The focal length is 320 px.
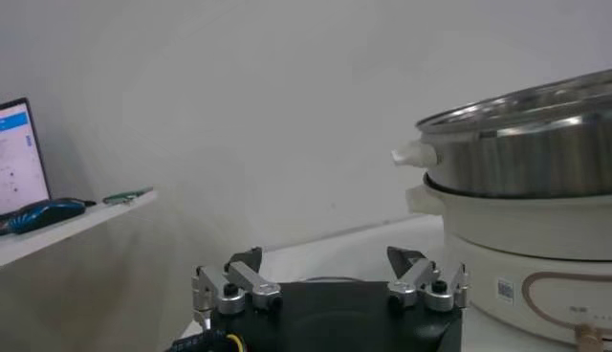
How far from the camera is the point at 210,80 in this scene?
68.5 centimetres

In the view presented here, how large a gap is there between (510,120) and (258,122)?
52.2 centimetres

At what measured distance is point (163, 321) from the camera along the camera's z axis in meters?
0.818

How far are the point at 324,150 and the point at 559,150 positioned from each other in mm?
479

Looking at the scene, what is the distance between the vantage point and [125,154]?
73.8 centimetres

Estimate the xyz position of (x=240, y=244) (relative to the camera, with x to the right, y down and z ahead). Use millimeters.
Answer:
(-164, 156, 751)

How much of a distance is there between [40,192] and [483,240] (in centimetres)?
83.6

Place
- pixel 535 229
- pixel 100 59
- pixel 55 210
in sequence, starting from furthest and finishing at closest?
pixel 100 59
pixel 55 210
pixel 535 229

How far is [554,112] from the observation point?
9.17 inches

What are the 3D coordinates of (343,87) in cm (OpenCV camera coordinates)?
(7.3, -19.1, 65.8)

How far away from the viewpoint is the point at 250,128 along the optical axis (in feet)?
2.283

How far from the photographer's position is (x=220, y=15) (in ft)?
2.151

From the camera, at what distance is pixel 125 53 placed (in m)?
0.693

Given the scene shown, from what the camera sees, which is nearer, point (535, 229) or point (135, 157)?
point (535, 229)

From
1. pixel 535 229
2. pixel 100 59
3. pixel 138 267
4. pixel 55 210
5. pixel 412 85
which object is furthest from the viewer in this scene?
pixel 138 267

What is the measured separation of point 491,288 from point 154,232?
72.6 centimetres

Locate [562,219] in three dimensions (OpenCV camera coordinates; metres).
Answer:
(0.205, 0.033, 0.252)

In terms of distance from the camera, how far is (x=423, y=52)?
0.627 meters

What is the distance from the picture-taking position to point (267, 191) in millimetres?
720

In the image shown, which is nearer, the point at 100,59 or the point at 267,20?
the point at 267,20

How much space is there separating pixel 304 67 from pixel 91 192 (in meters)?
0.601

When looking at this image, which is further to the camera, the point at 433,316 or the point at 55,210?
the point at 55,210

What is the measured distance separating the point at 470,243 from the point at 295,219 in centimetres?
44.3
